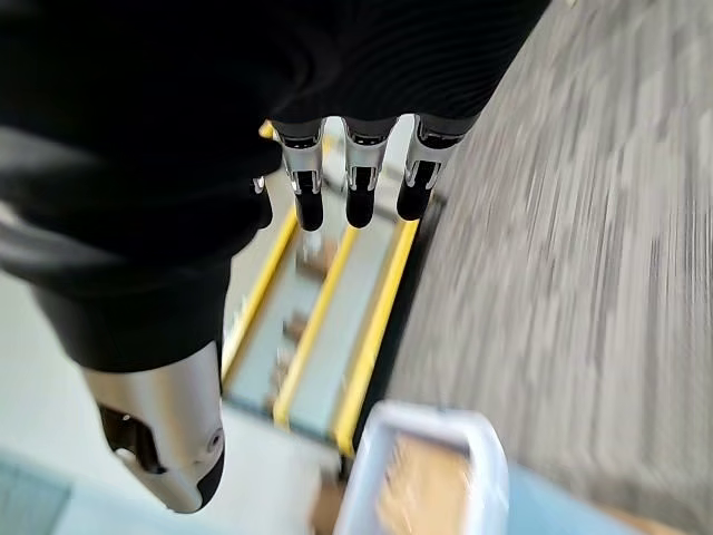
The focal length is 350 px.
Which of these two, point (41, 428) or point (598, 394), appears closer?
point (598, 394)

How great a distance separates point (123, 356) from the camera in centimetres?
8.2

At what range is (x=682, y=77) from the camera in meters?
0.711

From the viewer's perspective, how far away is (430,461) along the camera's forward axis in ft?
1.403

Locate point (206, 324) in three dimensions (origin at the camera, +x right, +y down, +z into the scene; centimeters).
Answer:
(-3.3, 1.0, 8.7)

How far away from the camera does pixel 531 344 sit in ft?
2.695

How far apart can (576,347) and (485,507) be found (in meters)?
0.582

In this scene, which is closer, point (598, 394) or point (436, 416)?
point (436, 416)

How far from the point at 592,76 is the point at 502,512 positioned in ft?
4.064

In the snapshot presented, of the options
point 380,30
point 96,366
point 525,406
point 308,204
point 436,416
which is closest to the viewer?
point 380,30

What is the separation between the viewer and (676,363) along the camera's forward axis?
0.520 metres

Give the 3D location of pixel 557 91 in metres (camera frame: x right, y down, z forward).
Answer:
(0.715, -0.635, 1.158)

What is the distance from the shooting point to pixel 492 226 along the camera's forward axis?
48.19 inches

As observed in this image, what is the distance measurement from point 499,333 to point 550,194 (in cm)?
41.6

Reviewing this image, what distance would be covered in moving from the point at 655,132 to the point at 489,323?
570 mm

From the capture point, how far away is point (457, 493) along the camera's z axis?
355mm

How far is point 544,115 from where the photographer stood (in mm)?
1183

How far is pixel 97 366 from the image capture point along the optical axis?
3.30 inches

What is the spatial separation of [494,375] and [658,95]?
2.393 ft

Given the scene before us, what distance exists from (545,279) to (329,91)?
0.946m

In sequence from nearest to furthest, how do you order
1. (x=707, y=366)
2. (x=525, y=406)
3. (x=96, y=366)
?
(x=96, y=366)
(x=707, y=366)
(x=525, y=406)

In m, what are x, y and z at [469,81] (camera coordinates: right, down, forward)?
(0.028, -0.044, 0.077)

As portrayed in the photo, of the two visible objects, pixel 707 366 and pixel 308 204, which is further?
pixel 707 366
